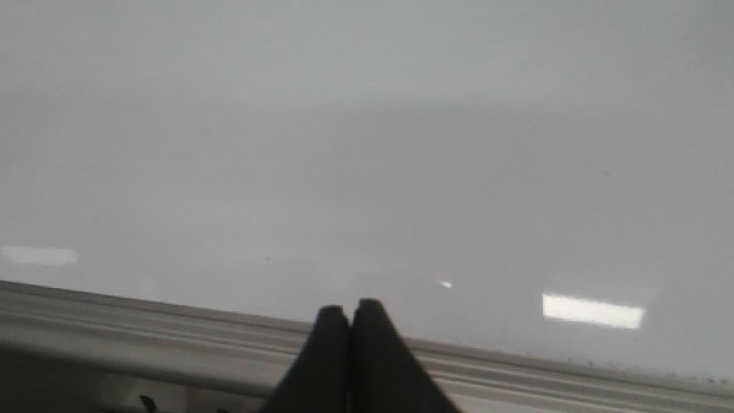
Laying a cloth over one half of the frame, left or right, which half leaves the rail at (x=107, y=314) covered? Left.
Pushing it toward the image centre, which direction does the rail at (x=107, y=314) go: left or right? Right.
